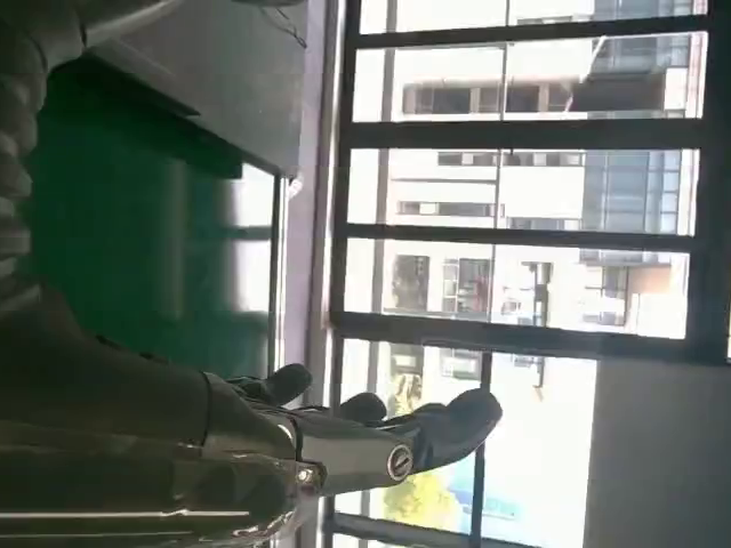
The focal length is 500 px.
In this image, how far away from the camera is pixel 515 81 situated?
2347 millimetres

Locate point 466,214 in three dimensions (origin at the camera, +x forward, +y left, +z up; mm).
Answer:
(2427, -495, 294)

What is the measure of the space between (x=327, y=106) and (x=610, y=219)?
4.932ft

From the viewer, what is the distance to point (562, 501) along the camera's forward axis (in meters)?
2.276

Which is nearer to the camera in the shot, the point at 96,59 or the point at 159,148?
the point at 96,59

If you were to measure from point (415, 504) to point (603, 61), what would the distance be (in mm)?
2319

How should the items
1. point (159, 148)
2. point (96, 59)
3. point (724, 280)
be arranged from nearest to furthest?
point (96, 59)
point (159, 148)
point (724, 280)

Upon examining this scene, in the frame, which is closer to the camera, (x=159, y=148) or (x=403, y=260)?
(x=159, y=148)

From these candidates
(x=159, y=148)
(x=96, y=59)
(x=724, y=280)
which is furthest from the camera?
(x=724, y=280)

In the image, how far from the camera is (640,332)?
2197 millimetres

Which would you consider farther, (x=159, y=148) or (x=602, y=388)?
(x=602, y=388)

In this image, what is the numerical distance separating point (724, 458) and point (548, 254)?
1.110 m

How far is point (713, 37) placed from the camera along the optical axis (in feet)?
6.865

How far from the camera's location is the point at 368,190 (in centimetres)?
257.3

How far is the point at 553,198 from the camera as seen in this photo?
7.566 ft

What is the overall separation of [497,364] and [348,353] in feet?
2.490

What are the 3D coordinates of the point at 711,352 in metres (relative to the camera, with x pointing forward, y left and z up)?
(2.096, -1.486, -0.337)

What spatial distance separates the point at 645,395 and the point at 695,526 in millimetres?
579

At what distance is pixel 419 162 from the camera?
2493 millimetres

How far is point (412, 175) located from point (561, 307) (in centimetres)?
96.5

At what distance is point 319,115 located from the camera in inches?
102.16

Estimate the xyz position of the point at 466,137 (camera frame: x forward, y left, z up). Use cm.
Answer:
(241.7, -49.4, 66.8)

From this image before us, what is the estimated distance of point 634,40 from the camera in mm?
2188
